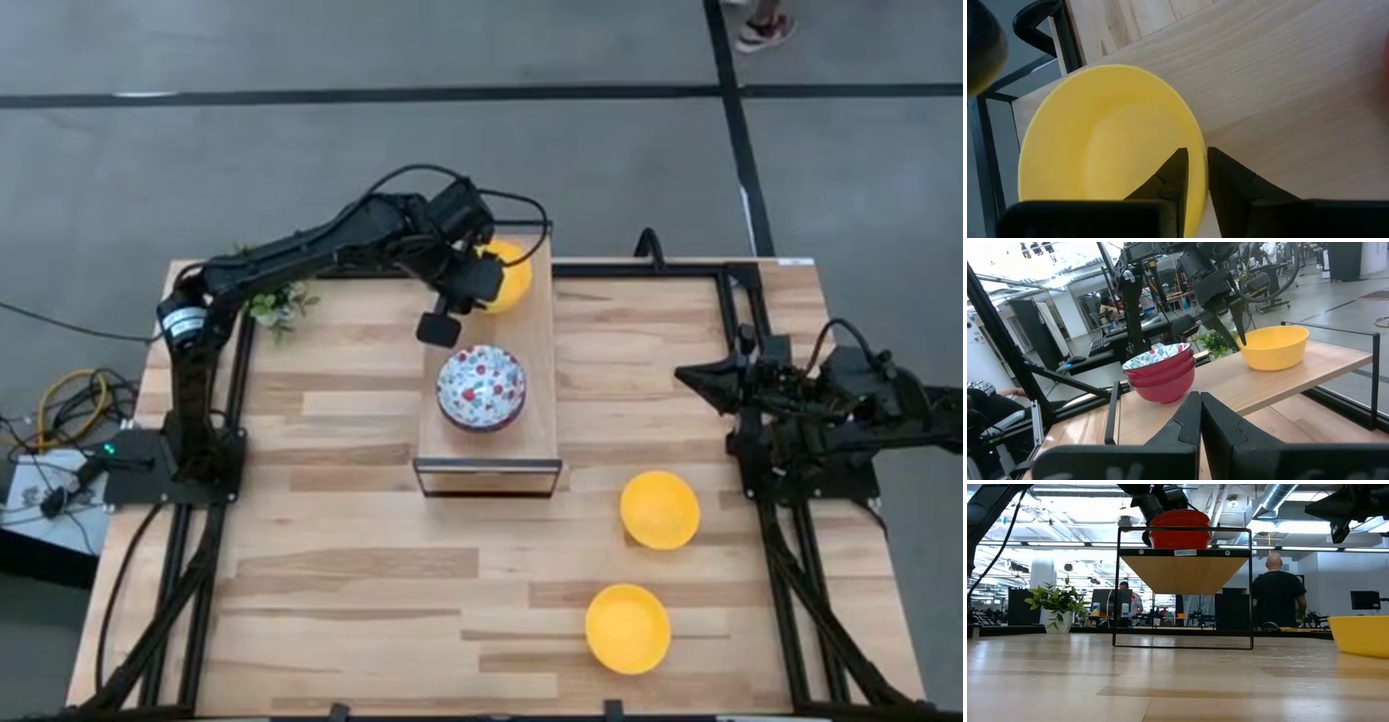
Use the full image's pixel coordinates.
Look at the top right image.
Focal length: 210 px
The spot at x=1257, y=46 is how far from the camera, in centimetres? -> The camera is 14.8 centimetres from the spot at x=1257, y=46.
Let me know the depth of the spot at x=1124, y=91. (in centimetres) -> Looks like 12.9 centimetres.
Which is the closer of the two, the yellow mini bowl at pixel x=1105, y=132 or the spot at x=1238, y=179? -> The closer one is the spot at x=1238, y=179.
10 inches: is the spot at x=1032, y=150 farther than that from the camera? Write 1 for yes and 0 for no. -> 0
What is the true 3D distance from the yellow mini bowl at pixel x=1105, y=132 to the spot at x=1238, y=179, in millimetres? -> About 108 millimetres apart.
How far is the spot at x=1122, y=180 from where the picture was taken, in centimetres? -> It's roughly 14.7 centimetres from the lens.
